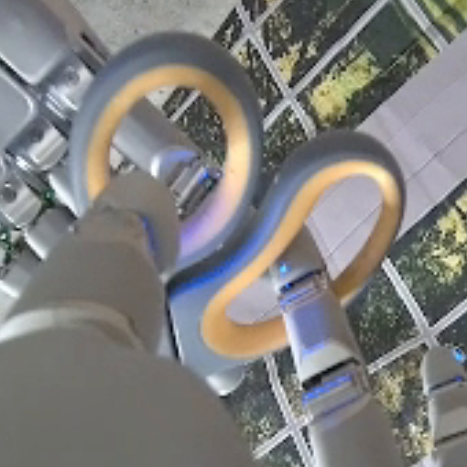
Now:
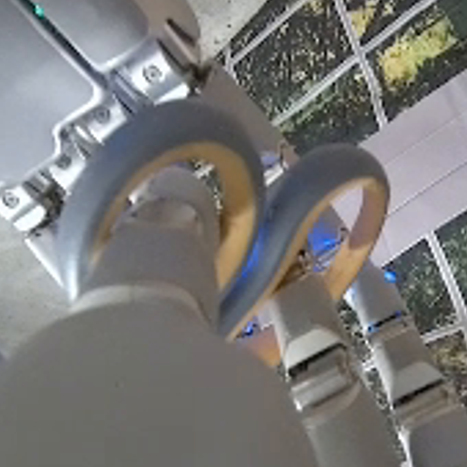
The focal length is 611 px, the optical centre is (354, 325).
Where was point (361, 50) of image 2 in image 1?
[291, 93]
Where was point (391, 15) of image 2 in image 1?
[315, 56]
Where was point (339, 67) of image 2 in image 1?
[271, 112]
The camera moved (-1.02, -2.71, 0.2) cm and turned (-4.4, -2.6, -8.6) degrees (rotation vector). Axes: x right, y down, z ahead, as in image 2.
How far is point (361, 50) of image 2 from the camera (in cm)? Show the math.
Same point in image 1: (291, 93)
Lens distortion: small, but non-square pixels can throw off triangulation
Depth: about 84.0 cm
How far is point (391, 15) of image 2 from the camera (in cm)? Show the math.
Same point in image 1: (315, 56)
Lens distortion: small, but non-square pixels can throw off triangulation
Depth: about 82.4 cm
